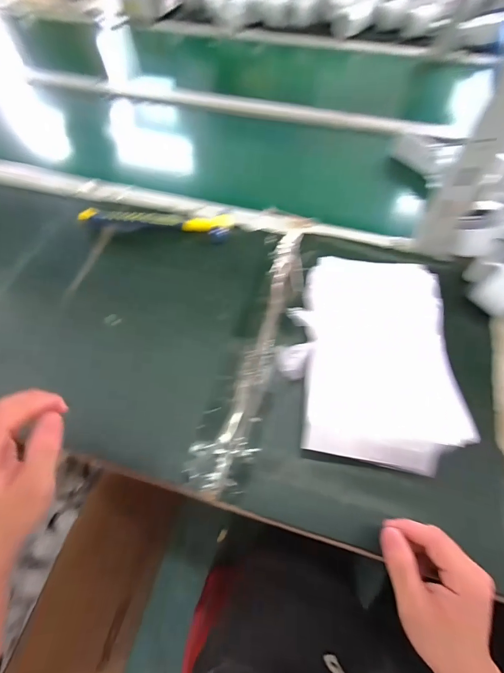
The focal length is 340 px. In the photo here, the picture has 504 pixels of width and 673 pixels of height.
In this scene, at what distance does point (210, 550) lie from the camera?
100.5cm

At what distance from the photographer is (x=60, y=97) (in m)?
1.583

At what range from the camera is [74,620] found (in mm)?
561

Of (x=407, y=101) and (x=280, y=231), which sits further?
(x=407, y=101)

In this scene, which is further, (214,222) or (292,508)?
(214,222)

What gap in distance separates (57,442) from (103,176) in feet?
6.581

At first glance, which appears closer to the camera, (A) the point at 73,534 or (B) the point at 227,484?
(B) the point at 227,484

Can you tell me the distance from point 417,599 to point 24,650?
50.5cm

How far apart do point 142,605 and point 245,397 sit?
80.2cm

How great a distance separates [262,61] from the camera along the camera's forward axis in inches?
48.63

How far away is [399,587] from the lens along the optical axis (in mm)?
284

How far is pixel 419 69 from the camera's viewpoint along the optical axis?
2.942 feet

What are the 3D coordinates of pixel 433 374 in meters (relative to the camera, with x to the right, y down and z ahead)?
(0.212, 0.044, 0.396)

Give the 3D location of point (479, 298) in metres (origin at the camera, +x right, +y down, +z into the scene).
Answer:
(0.317, -0.054, 0.474)

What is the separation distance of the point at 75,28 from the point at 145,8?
0.686m

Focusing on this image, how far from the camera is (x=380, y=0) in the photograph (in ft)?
2.832

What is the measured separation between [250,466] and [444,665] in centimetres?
22.1

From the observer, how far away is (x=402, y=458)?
13.68 inches

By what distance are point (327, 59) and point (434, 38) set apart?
0.906ft

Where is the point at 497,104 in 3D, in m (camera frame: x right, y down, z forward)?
(0.253, -0.239, 0.351)

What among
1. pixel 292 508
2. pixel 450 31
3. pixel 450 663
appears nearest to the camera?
pixel 450 663

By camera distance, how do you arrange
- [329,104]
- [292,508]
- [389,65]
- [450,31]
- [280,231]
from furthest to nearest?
[329,104]
[389,65]
[450,31]
[280,231]
[292,508]

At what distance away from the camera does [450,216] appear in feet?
1.486
